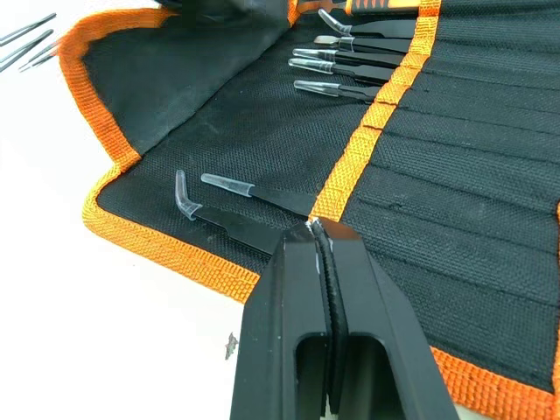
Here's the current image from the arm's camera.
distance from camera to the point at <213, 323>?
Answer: Depth: 9.8 cm.
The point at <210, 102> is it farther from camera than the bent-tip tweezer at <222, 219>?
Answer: yes
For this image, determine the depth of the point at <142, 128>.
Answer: Around 15.0 cm.
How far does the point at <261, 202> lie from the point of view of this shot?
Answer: It's about 12.3 cm away.
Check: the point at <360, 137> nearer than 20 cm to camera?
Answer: yes
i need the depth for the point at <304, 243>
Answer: Maybe 7.8 cm.
